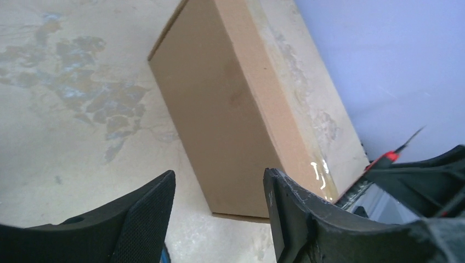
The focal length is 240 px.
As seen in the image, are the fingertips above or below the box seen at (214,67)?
below
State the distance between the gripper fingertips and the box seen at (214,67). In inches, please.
5.3 inches
